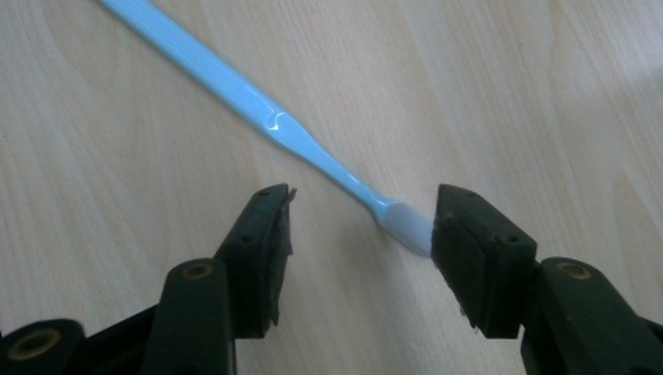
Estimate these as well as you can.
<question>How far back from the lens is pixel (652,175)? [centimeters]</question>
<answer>Depth: 14.9 cm.</answer>
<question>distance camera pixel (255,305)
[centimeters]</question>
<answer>Roughly 7.1 cm.</answer>
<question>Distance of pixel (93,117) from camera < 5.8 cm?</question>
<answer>No.</answer>
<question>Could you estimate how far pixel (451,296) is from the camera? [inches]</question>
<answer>Close to 5.5 in.</answer>
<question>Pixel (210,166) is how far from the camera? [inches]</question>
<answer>5.5 in, roughly.</answer>
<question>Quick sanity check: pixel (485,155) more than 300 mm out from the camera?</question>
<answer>No.</answer>
